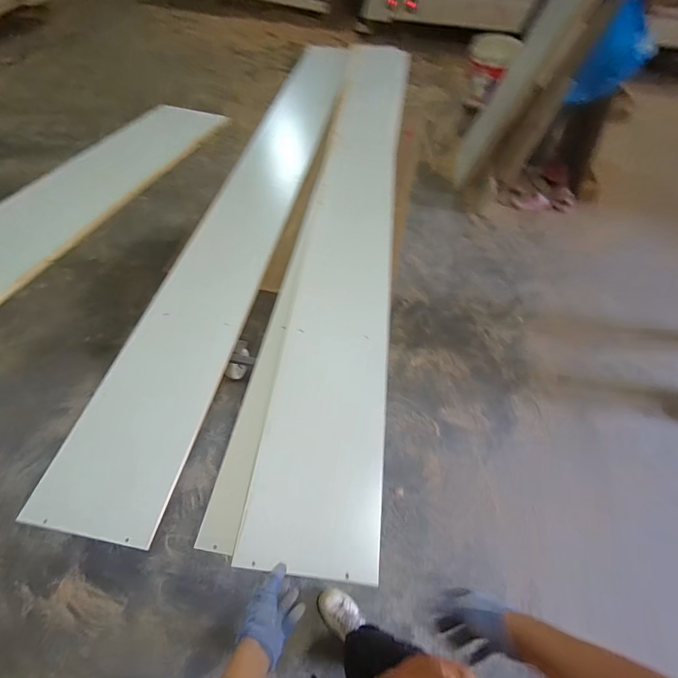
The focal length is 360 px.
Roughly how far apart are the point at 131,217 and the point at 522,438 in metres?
2.02

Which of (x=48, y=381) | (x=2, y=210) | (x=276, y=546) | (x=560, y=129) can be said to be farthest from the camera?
(x=560, y=129)

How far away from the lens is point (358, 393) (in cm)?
74.2

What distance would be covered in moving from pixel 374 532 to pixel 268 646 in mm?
223

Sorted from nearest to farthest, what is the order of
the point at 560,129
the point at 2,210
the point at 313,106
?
the point at 2,210
the point at 313,106
the point at 560,129

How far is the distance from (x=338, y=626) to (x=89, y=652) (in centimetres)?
73.8

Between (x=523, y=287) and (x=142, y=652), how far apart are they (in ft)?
6.75

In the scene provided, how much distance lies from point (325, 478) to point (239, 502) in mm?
161

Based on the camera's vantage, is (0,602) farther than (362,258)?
Yes

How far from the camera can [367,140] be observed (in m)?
1.27

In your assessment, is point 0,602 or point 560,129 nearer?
point 0,602

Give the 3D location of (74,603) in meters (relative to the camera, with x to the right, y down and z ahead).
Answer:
(-0.813, 0.813, 1.092)

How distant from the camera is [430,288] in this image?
65.80 inches

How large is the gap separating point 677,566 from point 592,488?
0.880 ft

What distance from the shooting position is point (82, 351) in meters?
1.47

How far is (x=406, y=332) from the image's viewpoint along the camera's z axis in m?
1.58

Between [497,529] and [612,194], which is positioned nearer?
[497,529]

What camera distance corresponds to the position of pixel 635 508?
3.755 feet

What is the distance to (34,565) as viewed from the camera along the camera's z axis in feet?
3.67

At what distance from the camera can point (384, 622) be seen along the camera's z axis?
1.03 m

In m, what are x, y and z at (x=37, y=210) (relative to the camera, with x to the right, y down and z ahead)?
(-0.784, -0.333, 0.923)

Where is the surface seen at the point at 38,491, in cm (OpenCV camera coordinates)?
(-54.0, 27.5, 64.0)

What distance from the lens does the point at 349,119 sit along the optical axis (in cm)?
136.6
